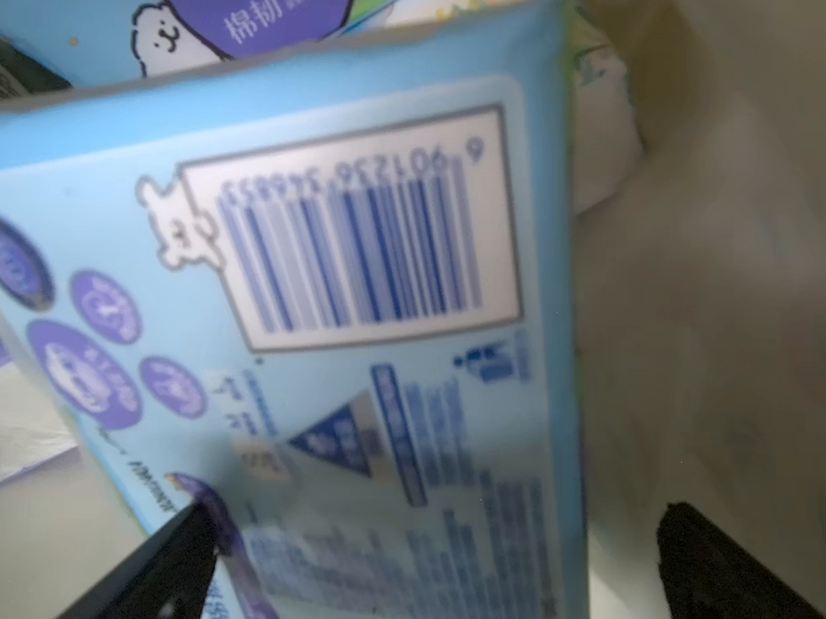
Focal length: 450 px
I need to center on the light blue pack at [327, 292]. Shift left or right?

left

